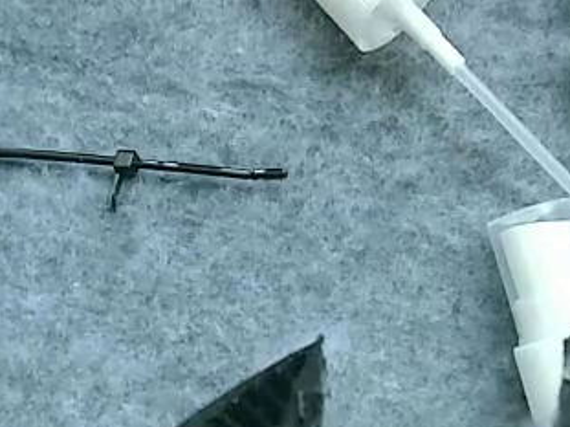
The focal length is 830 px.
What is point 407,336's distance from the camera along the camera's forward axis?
0.167 meters

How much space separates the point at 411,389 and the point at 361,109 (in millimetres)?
60

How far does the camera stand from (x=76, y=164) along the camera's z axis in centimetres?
18.3

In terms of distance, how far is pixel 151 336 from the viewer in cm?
17.4

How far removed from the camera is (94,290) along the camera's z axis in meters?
0.178

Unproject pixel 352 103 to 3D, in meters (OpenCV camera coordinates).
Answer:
(0.014, -0.023, 0.176)

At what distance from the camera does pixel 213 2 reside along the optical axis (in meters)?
0.185

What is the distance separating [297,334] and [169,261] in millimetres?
31

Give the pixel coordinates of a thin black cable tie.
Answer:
(37,158)

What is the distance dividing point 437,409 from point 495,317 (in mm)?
22

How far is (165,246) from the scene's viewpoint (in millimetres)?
177

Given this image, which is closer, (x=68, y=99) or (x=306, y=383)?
(x=306, y=383)

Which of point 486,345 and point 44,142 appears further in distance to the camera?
point 44,142

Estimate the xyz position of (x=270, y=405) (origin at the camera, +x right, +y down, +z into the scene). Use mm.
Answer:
(-2, 27, 117)

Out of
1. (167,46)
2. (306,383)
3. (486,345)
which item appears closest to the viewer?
(306,383)

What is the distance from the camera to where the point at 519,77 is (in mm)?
172

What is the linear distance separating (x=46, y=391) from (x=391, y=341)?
7.3cm

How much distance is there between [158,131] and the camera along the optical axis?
0.182m
